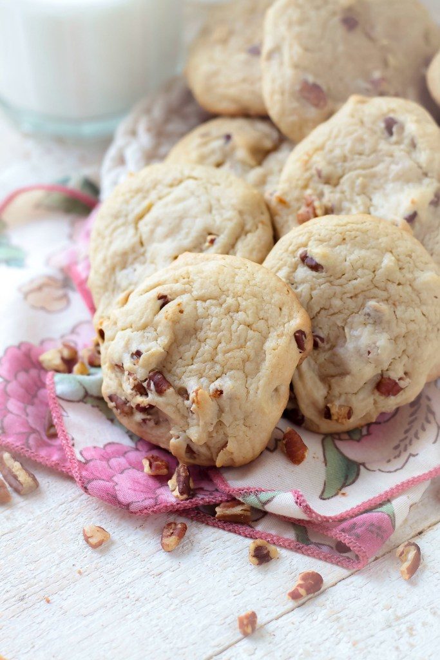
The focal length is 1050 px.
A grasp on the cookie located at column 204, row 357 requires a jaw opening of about 7 centimeters.
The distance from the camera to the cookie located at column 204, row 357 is 36 centimeters.
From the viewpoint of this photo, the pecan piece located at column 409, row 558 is 36 centimeters away.
